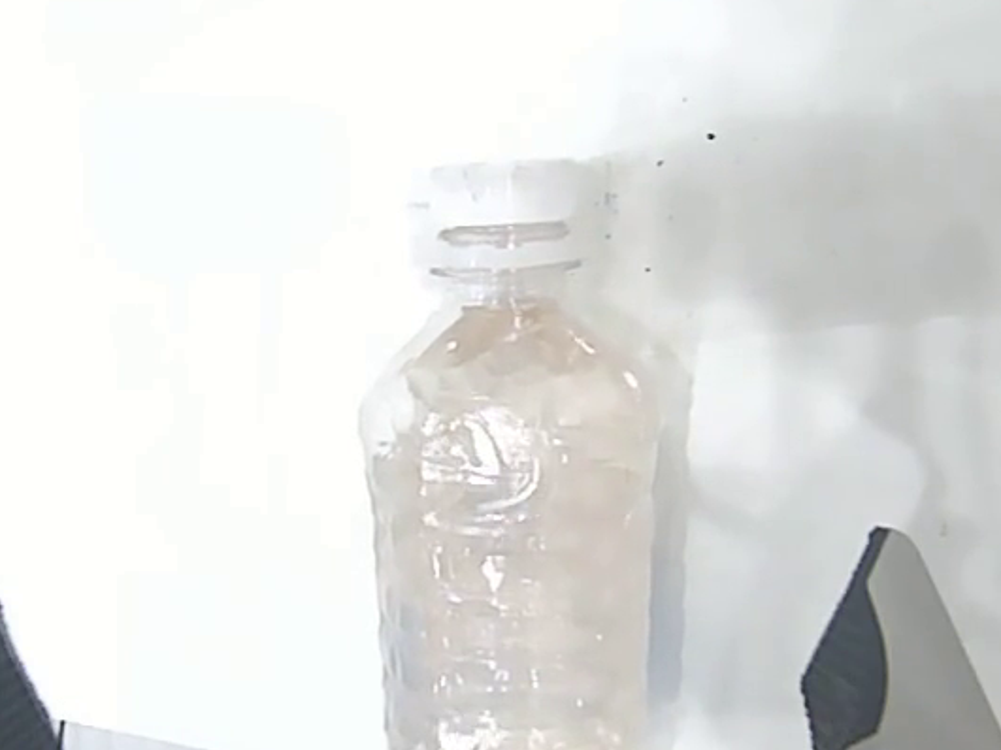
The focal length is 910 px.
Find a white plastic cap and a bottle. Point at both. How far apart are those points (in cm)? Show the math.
White plastic cap: at (487, 238), depth ≈ 17.9 cm
Bottle: at (511, 432), depth ≈ 19.1 cm
Difference in the image plane ≈ 3.8 cm
Depth difference = 19.1 − 17.9 = 1.2 cm
Total distance = √(difference in the image plane² + depth difference²) = √(3.8² + 1.2²) = 4.0 cm
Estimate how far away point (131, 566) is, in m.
0.284
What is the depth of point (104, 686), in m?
0.307
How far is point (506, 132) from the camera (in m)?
0.208
